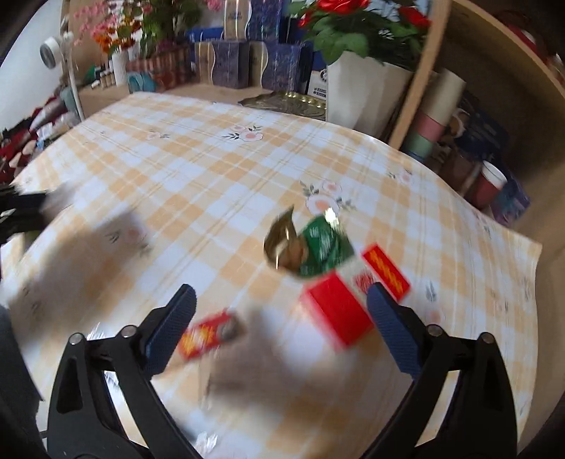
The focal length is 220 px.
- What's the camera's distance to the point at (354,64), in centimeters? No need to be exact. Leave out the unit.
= 27
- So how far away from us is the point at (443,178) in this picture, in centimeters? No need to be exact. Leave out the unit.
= 37
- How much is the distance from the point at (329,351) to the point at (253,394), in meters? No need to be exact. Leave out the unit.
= 0.07
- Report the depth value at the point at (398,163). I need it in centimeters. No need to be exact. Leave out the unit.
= 33
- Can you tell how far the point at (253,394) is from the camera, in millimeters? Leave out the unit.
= 121
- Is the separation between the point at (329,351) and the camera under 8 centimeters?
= No
